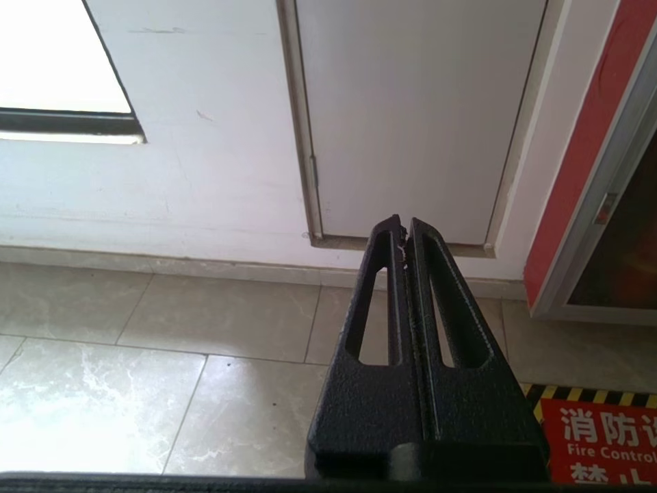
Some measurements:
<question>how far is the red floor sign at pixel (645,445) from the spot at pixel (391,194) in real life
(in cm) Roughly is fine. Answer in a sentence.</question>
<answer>A straight line from the spot at pixel (391,194) to the red floor sign at pixel (645,445) would be 93 cm long.</answer>
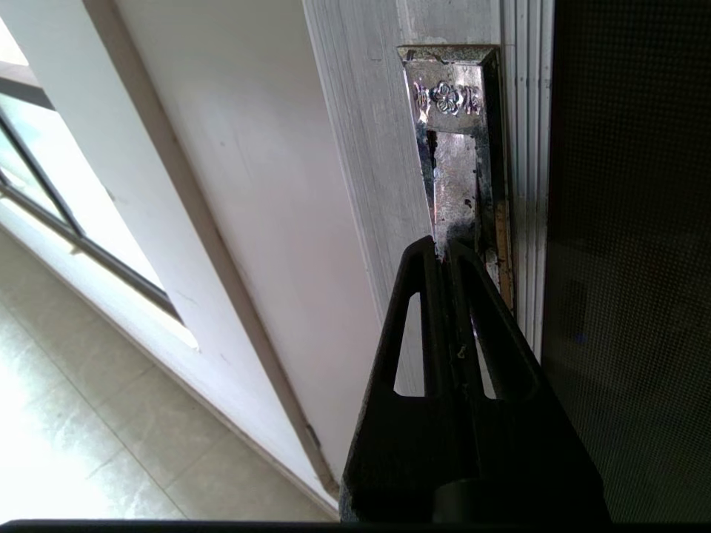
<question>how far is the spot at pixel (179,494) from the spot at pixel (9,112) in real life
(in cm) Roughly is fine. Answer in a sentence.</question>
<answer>A straight line from the spot at pixel (9,112) to the spot at pixel (179,494) would be 139 cm long.</answer>
